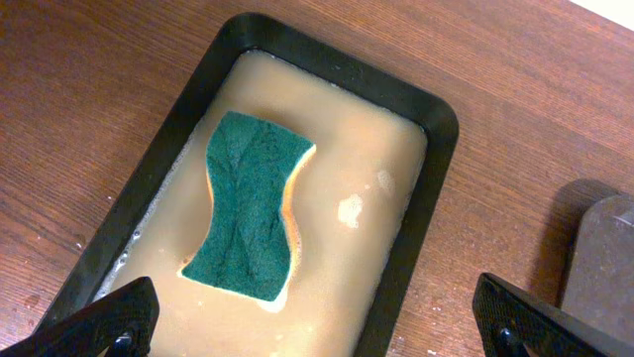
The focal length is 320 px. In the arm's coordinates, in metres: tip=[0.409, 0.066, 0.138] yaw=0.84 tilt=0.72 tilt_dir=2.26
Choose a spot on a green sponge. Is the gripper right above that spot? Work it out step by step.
Green sponge: pixel (241, 262)
Where the gripper would land: (292, 276)
Offset right in the image ≈ -0.032 m
Offset up in the image ≈ 0.009 m
Image right, in the arm's axes = (cos(yaw), sin(yaw)) = (cos(0.84), sin(0.84)) = (0.667, 0.745)
Image up, in the arm's axes = (-sin(yaw), cos(yaw)) = (-0.745, 0.667)
Move = offset right × image right + offset up × image up = -0.032 × (0.667, 0.745) + 0.009 × (-0.745, 0.667) = (-0.028, -0.018) m
Goal = tip + move = (0.409, 0.066) + (-0.028, -0.018) = (0.381, 0.048) m
Length of the move = √((-0.028)² + (-0.018)²) = 0.033 m
Lined up (within 0.02 m)? 0.033 ≥ 0.02, so no
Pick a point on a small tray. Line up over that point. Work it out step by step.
Small tray: pixel (252, 31)
Where the gripper would land: (292, 276)
Offset right in the image ≈ -0.037 m
Offset up in the image ≈ 0.185 m
Image right, in the arm's axes = (cos(yaw), sin(yaw)) = (cos(0.84), sin(0.84)) = (0.667, 0.745)
Image up, in the arm's axes = (-sin(yaw), cos(yaw)) = (-0.745, 0.667)
Move = offset right × image right + offset up × image up = -0.037 × (0.667, 0.745) + 0.185 × (-0.745, 0.667) = (-0.163, 0.096) m
Goal = tip + move = (0.409, 0.066) + (-0.163, 0.096) = (0.246, 0.162) m
Length of the move = √((-0.163)² + 0.096²) = 0.189 m
Lined up to begin with (within 0.02 m)? 0.189 ≥ 0.02, so no
